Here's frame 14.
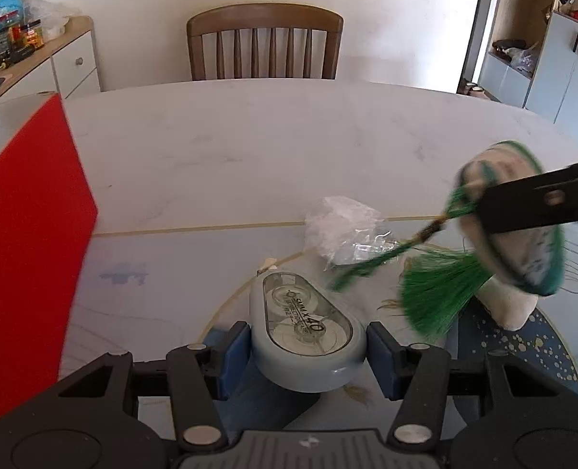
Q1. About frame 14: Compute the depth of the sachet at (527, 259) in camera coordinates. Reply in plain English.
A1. Roughly 117 millimeters from the viewpoint.

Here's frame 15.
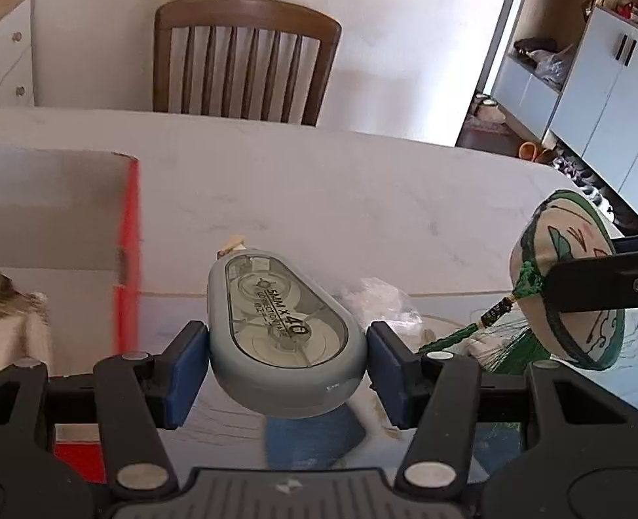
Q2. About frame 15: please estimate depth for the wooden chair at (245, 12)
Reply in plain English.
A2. I'd say 1022 millimeters.

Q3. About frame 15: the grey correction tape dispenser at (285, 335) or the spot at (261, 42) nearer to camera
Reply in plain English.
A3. The grey correction tape dispenser at (285, 335), by the look of it.

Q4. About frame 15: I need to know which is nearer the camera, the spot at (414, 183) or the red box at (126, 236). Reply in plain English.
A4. That's the red box at (126, 236).

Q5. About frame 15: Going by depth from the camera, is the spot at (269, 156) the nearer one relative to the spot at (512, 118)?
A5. yes

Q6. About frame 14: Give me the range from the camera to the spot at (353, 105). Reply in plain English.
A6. About 414 millimeters from the camera.

